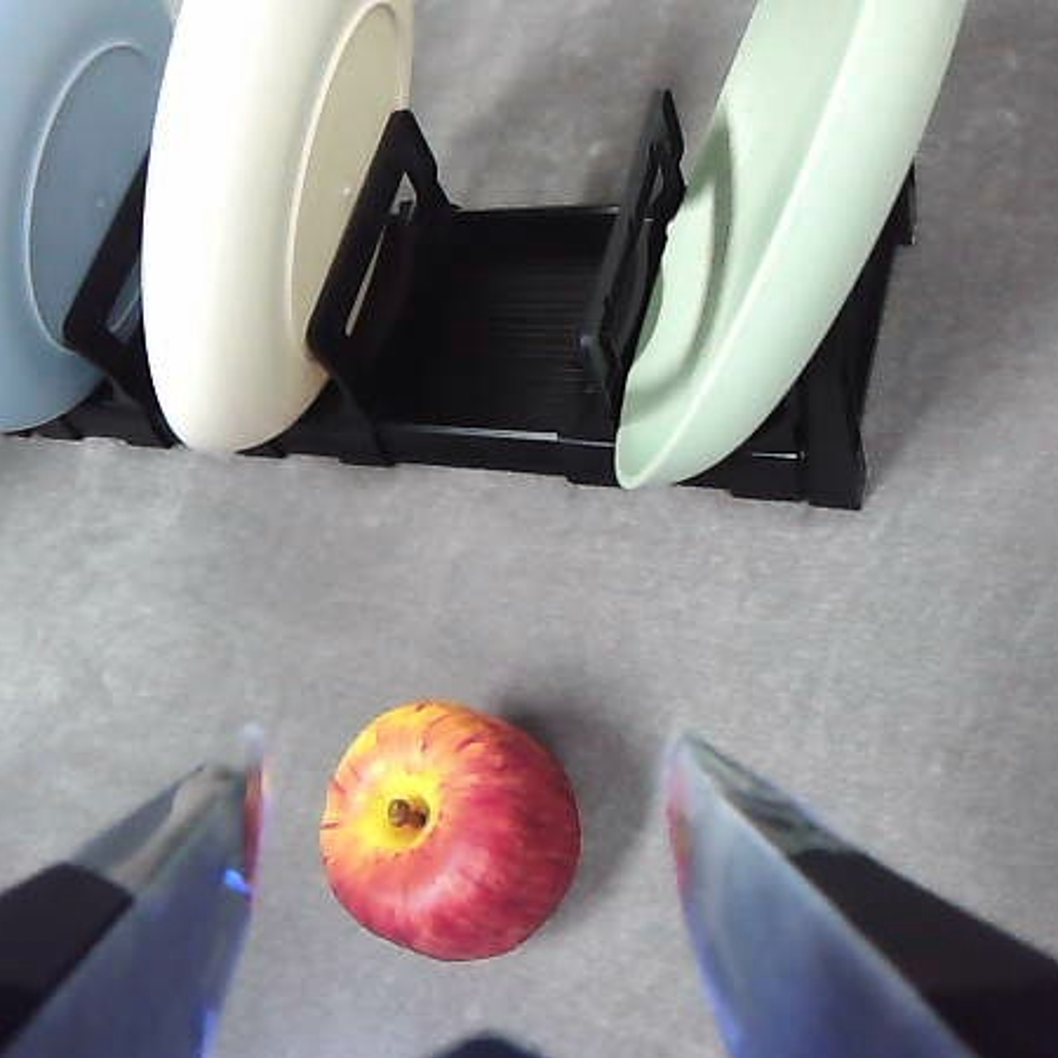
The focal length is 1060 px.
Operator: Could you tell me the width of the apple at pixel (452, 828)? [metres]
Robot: Around 0.073 m across.
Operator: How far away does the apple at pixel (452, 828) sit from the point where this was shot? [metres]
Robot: Around 0.276 m.
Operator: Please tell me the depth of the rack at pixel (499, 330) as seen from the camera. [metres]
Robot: That's 0.423 m.
